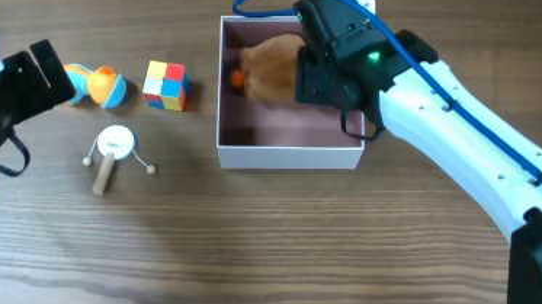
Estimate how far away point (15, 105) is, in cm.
65.8
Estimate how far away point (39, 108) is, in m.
0.70
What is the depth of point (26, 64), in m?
0.68
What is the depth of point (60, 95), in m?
0.71
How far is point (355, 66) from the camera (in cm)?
58.9
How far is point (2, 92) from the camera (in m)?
0.64
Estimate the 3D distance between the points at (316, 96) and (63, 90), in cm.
28.1
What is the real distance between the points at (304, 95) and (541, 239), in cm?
38.2
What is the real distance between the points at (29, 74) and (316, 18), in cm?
29.9
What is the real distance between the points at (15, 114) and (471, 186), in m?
0.44
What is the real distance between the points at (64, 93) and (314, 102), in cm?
27.8
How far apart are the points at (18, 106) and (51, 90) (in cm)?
5.1
